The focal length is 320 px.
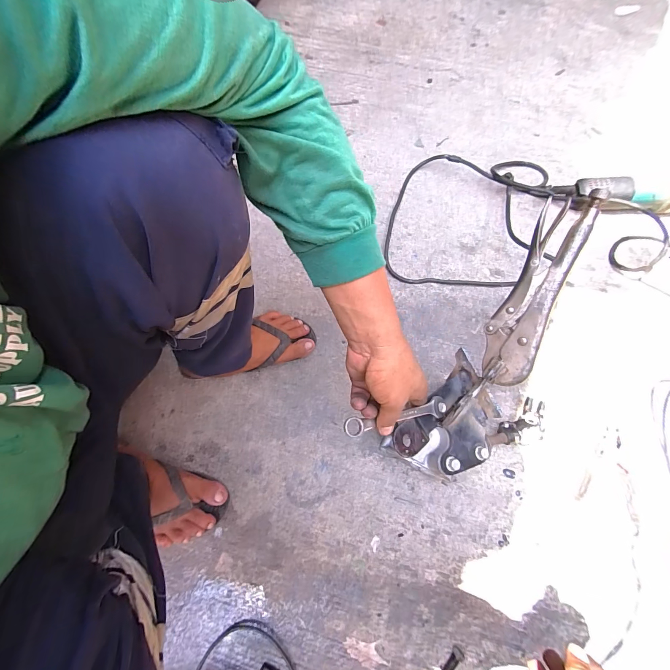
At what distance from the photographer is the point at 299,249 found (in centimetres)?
29.3

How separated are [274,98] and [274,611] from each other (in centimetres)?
62.3

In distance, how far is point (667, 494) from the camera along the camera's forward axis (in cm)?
50.7

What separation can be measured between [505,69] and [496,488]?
109.9 centimetres

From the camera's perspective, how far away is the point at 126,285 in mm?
194

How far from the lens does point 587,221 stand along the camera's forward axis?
31.8cm

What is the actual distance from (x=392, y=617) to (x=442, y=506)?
6.61 inches

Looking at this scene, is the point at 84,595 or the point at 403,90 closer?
the point at 84,595

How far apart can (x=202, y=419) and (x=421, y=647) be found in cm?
47.7

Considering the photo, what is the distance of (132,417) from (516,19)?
5.032 feet

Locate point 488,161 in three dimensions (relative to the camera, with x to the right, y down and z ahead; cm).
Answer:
(37.6, -42.5, 78.0)

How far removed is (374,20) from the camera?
0.995 metres

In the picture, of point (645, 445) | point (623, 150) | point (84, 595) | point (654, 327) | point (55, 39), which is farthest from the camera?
point (623, 150)

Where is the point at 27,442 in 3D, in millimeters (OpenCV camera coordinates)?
(-215, 75, 222)

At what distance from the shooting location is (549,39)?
0.974m

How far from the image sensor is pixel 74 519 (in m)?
0.266

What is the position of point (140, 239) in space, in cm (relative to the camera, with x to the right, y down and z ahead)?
(-10.5, -5.2, 17.3)

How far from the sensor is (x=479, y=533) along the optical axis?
0.497 metres

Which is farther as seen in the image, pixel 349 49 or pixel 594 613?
pixel 349 49

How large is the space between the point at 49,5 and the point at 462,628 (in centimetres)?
70.4

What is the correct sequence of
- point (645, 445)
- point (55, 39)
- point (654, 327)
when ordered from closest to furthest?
point (55, 39) → point (645, 445) → point (654, 327)

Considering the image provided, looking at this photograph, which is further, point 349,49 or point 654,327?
point 349,49

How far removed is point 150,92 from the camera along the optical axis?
6.23 inches
